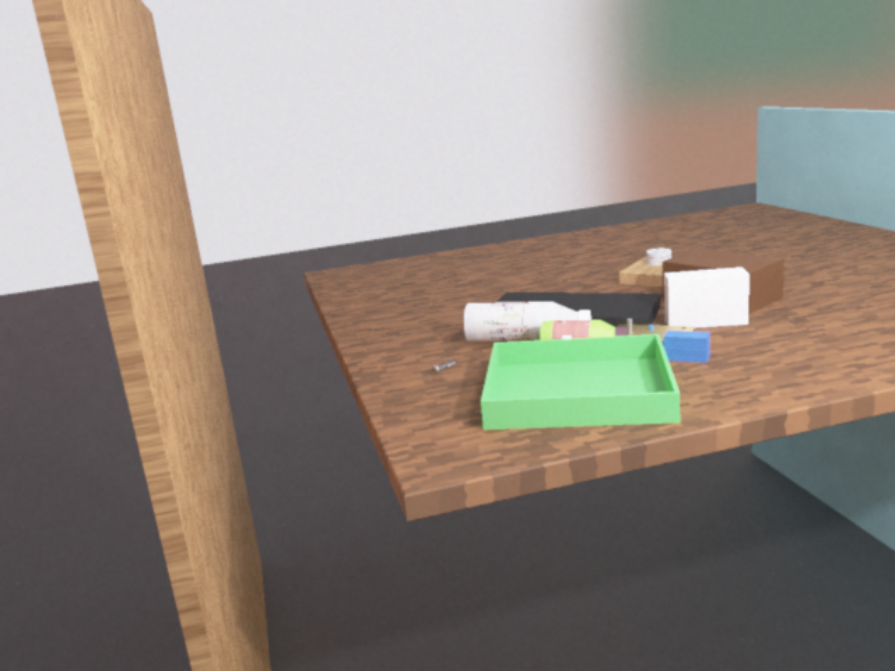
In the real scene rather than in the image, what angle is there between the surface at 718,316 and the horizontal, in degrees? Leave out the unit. 90
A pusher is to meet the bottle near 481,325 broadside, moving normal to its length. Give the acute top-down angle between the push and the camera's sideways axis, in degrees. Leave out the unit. 73
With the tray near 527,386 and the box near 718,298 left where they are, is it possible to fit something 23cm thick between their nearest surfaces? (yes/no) No.
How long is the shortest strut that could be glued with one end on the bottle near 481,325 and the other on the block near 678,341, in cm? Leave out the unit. 11
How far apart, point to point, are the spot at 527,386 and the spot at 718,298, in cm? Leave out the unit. 33
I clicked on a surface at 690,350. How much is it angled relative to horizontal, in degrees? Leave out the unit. 90
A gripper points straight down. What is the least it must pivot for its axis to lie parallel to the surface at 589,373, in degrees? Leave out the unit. 90
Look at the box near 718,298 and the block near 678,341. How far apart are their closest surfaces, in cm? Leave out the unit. 10
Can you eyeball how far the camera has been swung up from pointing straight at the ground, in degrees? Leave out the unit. 72
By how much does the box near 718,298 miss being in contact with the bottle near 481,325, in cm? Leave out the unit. 11
